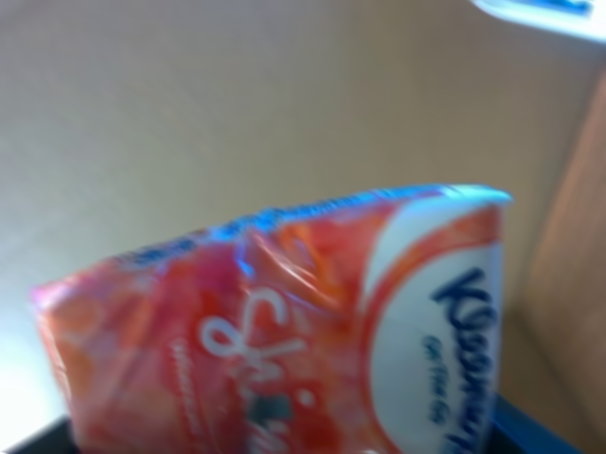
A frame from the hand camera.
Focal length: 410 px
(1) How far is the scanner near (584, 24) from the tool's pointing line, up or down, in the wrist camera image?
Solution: In the wrist view, the vertical jog that puts the tool tip in line with the scanner near (584, 24) is 3.0 inches up.
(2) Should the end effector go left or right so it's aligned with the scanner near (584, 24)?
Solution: With respect to the fingers, the scanner near (584, 24) is located on the right.
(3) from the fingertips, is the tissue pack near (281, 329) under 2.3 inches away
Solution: yes
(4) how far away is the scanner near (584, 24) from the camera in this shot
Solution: In camera coordinates, the scanner near (584, 24) has a depth of 4.5 inches.
